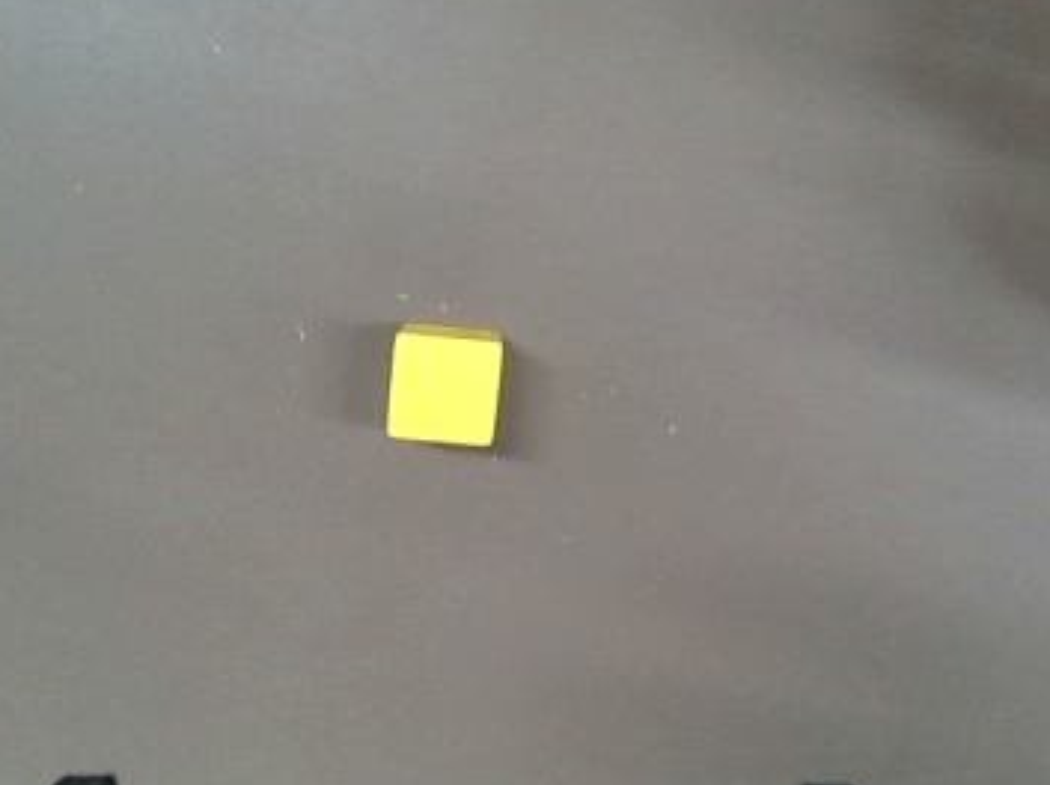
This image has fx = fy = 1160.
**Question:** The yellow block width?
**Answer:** 5.0 centimeters

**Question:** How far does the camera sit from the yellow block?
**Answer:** 53.8 centimeters

